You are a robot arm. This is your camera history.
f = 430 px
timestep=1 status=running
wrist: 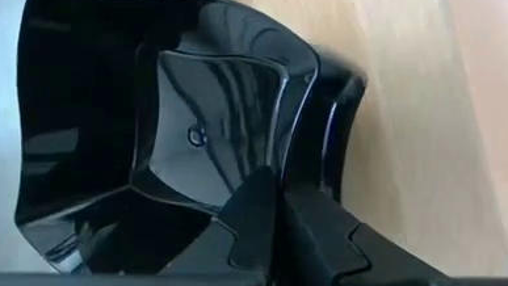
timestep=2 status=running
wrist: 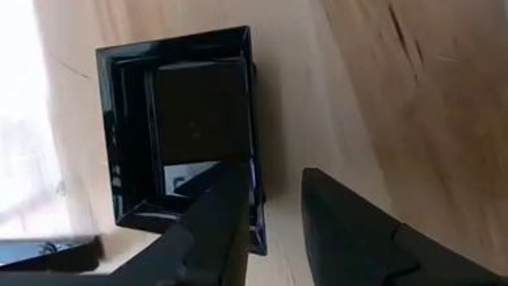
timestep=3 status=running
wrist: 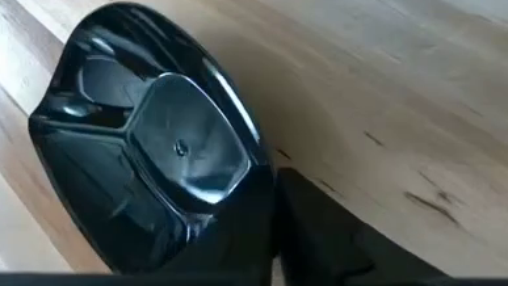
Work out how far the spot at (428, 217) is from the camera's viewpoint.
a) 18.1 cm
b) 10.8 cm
b
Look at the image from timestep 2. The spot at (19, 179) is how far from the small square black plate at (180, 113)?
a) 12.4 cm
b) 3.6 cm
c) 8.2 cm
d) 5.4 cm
a
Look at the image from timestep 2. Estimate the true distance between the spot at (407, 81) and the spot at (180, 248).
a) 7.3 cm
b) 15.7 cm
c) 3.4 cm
a
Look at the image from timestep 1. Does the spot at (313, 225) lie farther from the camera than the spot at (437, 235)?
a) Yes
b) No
b
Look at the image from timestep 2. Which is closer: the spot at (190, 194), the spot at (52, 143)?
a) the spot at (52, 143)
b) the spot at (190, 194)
b
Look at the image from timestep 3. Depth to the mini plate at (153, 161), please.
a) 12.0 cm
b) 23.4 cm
a
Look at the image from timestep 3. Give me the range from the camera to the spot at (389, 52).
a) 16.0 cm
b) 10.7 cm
b
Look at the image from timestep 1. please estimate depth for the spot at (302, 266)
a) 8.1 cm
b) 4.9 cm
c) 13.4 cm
a
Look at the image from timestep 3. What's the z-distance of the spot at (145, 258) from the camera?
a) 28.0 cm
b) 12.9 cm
b
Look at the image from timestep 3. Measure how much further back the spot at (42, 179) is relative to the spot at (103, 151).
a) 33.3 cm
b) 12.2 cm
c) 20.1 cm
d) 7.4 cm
d
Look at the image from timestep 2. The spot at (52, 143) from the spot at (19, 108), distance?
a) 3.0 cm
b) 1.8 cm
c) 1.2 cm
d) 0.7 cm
a
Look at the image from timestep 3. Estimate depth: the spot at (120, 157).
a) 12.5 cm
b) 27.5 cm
a
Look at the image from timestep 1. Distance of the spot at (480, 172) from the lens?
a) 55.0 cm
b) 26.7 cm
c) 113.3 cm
b
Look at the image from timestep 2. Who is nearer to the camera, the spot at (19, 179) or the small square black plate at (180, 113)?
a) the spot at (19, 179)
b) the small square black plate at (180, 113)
b
